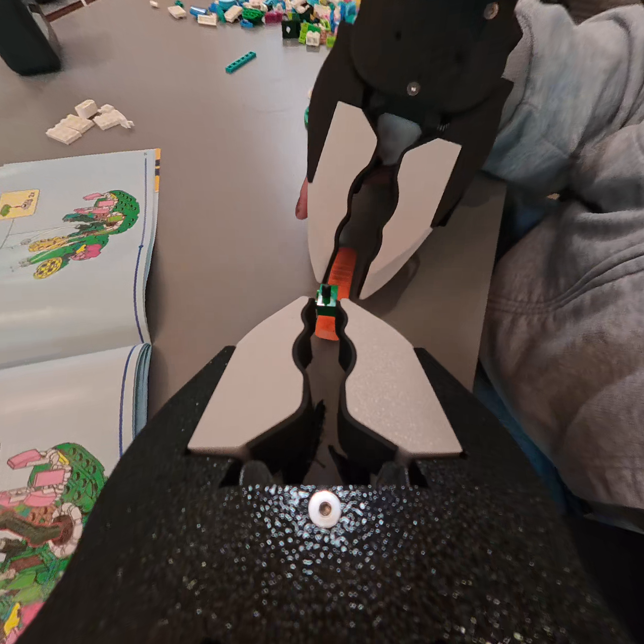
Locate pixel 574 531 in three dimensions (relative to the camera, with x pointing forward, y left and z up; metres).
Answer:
(0.150, -0.140, -0.116)

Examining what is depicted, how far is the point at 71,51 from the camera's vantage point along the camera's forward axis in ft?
1.03

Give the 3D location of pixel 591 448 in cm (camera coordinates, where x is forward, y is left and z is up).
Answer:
(16.7, -16.7, -7.9)

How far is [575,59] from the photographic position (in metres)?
0.18

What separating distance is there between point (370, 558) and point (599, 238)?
10.20 inches

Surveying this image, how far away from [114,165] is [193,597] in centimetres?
30.6

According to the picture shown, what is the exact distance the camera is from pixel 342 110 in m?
0.14

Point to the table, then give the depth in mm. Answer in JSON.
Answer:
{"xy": [223, 181], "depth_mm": 230}

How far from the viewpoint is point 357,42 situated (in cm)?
12.8

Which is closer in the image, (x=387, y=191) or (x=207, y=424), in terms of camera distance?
(x=207, y=424)

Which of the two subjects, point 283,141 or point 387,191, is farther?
point 283,141

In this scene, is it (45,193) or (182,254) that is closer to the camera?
(182,254)

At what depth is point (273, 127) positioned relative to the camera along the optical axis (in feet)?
0.87

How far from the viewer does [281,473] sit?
13.8cm

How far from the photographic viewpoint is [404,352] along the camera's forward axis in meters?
0.09

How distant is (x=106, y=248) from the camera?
188 millimetres

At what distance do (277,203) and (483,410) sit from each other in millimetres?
207

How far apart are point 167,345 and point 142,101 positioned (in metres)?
0.28
